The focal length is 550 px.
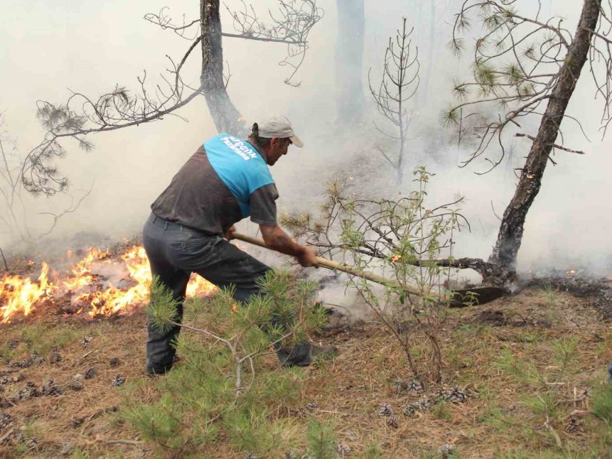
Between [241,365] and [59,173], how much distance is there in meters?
6.37

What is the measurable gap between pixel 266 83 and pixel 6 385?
923cm

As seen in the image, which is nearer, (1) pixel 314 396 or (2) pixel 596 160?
(1) pixel 314 396

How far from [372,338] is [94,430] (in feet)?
6.89

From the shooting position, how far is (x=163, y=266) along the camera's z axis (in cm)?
386

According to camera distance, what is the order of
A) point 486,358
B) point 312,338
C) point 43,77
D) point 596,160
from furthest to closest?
point 43,77 → point 596,160 → point 312,338 → point 486,358

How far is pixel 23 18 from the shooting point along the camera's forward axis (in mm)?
11017

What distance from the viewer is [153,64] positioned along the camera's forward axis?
11.8m

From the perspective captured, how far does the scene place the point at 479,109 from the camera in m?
10.6

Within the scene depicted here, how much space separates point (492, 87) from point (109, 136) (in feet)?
24.3

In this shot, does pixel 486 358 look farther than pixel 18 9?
No

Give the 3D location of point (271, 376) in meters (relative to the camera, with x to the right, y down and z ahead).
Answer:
(-0.20, 0.85, 3.14)

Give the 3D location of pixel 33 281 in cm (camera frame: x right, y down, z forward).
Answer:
(-329, 63, 657)

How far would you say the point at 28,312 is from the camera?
5.75m

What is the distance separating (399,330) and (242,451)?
1.85 metres

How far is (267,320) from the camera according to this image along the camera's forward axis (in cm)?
318

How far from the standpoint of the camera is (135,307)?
5726 millimetres

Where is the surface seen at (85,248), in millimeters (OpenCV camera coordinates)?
(-3010, 257, 7432)

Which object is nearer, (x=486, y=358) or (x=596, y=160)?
(x=486, y=358)

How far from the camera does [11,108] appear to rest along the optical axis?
9.95 m

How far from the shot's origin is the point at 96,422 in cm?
342

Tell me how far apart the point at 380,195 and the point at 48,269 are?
4.66m

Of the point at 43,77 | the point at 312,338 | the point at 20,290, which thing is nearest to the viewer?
the point at 312,338
